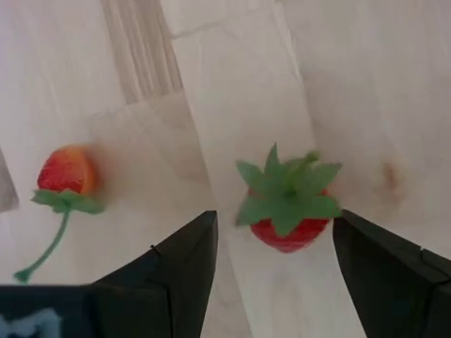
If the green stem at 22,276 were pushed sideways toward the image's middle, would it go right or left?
right
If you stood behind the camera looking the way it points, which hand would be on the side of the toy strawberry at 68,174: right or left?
left
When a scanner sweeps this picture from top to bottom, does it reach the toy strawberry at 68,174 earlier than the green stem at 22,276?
yes
